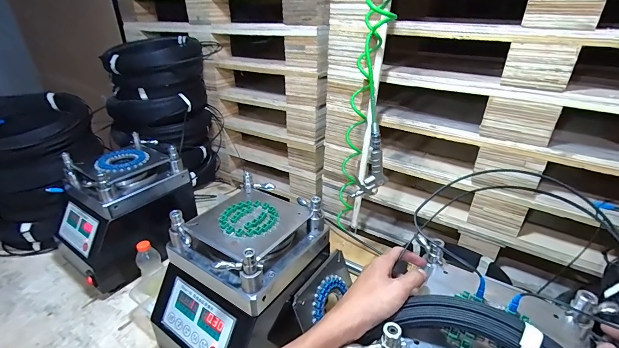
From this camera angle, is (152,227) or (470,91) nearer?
(470,91)

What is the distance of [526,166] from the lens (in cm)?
72.6

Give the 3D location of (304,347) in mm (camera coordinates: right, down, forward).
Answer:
(-5, 181, 329)

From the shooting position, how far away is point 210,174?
50.08 inches

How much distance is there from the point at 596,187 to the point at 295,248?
0.732 meters

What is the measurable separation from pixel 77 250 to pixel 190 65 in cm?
67.8

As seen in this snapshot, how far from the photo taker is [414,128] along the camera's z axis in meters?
0.853

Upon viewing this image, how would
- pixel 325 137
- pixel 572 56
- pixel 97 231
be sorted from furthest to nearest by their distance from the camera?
pixel 325 137
pixel 97 231
pixel 572 56

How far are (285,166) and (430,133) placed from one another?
58.5 centimetres

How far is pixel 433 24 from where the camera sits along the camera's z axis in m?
0.755

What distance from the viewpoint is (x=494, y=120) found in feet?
2.407

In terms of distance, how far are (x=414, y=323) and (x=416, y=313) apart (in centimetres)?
1.1

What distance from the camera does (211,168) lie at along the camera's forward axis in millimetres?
1278

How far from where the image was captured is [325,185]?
1.112 meters

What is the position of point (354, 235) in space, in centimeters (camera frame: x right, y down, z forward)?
(14.2, 19.4, 99.0)

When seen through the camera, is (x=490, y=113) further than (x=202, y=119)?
No

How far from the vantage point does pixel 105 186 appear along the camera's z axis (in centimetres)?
68.7

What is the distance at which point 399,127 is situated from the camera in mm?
870

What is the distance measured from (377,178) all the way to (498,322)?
44.8 cm

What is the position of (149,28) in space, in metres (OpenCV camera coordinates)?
(-0.627, -0.567, 1.229)

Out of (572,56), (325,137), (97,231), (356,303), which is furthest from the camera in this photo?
(325,137)

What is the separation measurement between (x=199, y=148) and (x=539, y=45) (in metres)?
1.032
